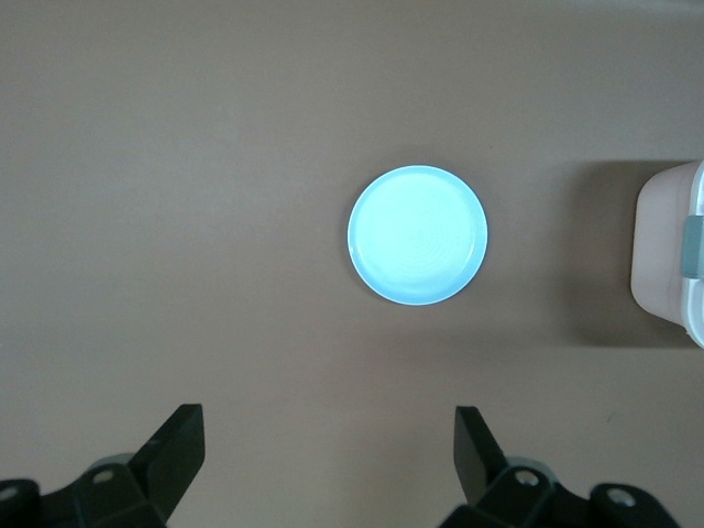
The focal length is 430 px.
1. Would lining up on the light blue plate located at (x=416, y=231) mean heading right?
yes
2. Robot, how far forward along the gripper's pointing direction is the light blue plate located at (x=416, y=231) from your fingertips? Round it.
17 inches
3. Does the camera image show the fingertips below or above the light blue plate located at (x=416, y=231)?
below
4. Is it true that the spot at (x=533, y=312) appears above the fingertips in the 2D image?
yes
